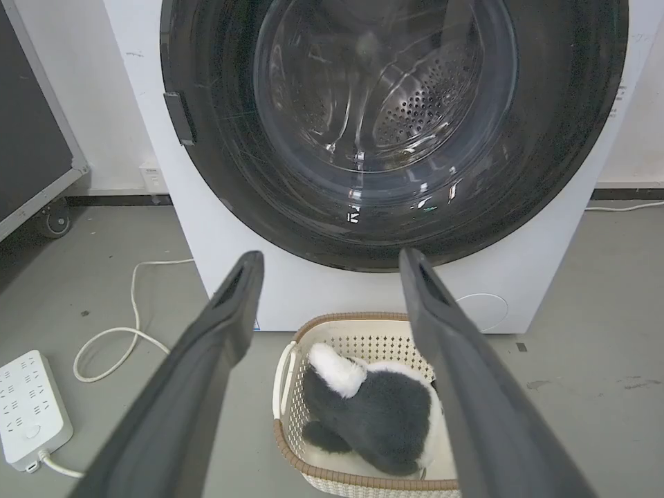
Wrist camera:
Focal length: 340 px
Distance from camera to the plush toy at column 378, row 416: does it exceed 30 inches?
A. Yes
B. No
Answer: B
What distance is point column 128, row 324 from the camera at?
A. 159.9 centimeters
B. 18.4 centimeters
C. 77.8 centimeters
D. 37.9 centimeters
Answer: C
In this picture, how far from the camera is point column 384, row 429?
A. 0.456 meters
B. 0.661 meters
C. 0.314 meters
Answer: A
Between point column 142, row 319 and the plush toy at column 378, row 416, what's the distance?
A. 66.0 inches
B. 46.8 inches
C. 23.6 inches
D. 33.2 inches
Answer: C
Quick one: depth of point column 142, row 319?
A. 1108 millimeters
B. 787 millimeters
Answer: B
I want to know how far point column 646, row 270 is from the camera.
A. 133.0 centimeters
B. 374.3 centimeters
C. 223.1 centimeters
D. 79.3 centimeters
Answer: D
